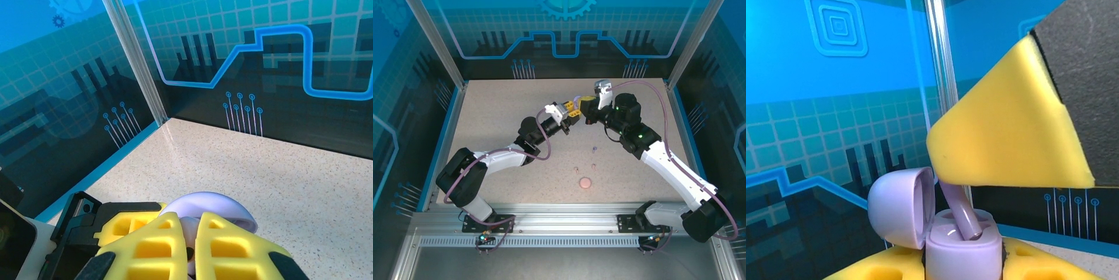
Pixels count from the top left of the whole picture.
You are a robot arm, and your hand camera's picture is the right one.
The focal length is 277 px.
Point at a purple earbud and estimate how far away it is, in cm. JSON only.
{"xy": [962, 213], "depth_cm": 7.5}
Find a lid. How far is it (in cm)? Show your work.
Pixel: (900, 207)
Opposite edges: (901, 170), (901, 246)
Span in the image = 246 − 170 = 76 px
True span ≈ 2.0 cm
Depth = focal length × true span ÷ span in the image = 277 × 2.0 ÷ 76 = 7.3 cm
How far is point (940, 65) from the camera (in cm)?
74.0
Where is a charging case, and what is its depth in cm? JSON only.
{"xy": [962, 270], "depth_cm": 6.7}
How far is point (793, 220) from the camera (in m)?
0.472
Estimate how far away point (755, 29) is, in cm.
42.9
